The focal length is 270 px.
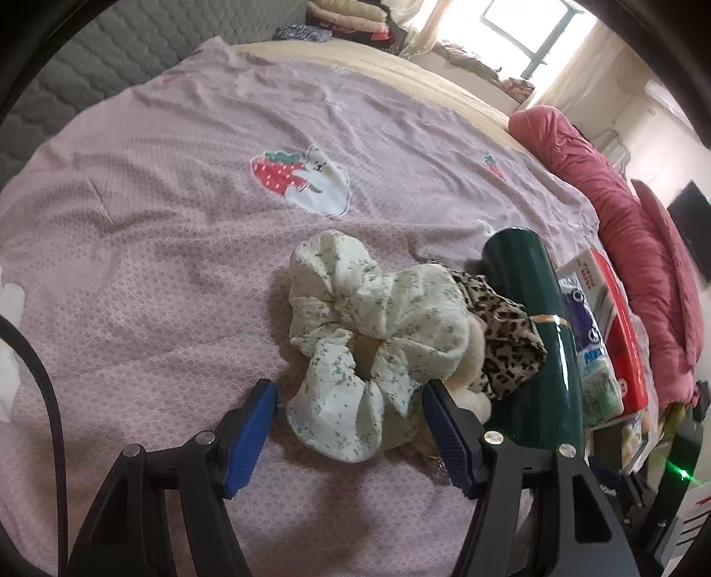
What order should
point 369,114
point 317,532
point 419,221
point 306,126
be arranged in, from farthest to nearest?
point 369,114 → point 306,126 → point 419,221 → point 317,532

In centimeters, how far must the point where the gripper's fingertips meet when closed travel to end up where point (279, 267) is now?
7.3

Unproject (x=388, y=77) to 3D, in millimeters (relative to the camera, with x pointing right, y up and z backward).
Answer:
(105, 672, -569)

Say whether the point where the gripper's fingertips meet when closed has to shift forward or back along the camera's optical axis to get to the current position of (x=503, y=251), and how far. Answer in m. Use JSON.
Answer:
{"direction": "forward", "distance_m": 0.066}

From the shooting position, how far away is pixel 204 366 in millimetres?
114

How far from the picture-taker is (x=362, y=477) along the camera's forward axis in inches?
4.63

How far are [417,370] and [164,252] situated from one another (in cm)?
14.6

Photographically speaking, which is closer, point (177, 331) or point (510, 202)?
point (177, 331)

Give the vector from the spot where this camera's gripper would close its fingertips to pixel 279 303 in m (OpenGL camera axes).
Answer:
(-0.038, 0.038, -0.011)

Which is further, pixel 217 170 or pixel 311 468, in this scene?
pixel 217 170

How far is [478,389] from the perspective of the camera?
0.14m

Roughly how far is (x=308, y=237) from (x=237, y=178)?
82 mm

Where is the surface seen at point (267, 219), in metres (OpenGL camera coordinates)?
(-0.057, 0.061, -0.171)

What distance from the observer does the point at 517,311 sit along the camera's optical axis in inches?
5.43

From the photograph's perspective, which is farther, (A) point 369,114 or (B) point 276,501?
(A) point 369,114

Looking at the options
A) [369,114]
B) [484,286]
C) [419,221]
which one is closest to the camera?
[484,286]

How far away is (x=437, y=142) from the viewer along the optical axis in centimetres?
35.9

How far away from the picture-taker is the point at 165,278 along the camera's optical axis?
0.12m

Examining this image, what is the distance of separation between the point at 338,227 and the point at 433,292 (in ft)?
0.28

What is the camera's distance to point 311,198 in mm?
197

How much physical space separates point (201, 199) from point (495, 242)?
0.23 metres

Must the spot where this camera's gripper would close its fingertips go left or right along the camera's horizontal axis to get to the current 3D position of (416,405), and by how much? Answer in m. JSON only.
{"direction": "right", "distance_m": 0.028}

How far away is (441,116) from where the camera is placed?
43.1cm

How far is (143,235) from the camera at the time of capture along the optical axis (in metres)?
0.13

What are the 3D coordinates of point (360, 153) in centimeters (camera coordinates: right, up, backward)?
(1.0, 17.3, -26.6)

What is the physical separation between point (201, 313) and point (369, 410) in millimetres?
93

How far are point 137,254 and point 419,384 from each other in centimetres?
16.3
